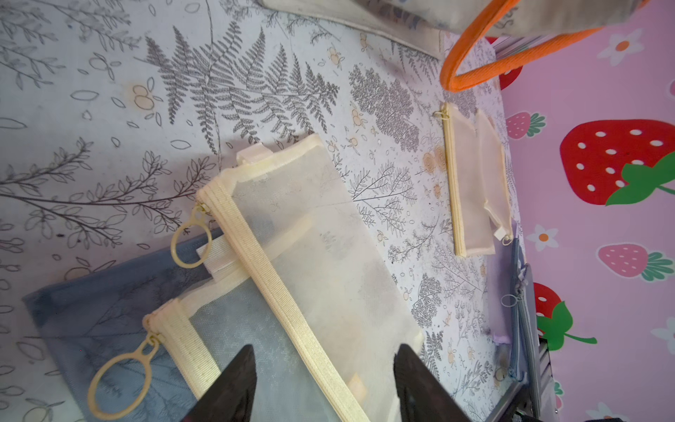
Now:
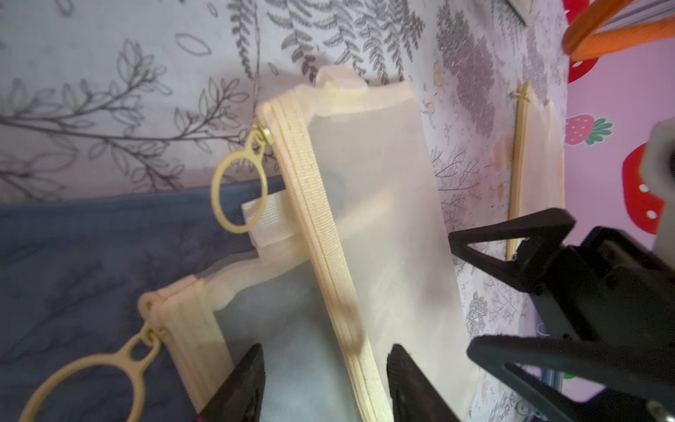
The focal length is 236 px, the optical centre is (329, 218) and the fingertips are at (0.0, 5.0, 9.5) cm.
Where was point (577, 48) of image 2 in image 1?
[449, 86]
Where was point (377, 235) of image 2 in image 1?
[305, 248]
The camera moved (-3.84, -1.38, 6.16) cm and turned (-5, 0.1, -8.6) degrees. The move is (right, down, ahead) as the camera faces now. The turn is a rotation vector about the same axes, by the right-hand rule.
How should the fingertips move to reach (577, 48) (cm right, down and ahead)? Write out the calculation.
In image 1: (449, 86)
Lens distortion: small
Without the rotation = (449, 86) rotated by (5, -0.1, 8.6) degrees = (476, 79)
Disparity in x = 476 - 577 = -101 px
Pixels from centre = 476 - 329 = 147 px
Depth = (focal length · move right - pixels from centre · move ahead) / disparity = (236 · (-3.84) - 147 · 6.16) / (-101) = (-906.24 - 905.52) / (-101) = -1811.76 / (-101) = 17.9 cm
Right of the camera ≈ 18.8 cm
Down from the camera ≈ -12.1 cm
From the fingertips = (right, down, depth) - fingertips = (18.8, -12.1, 17.9) - (0.0, 5.0, 9.5) = (18.8, -17.1, 8.4) cm
Between the fingers? no
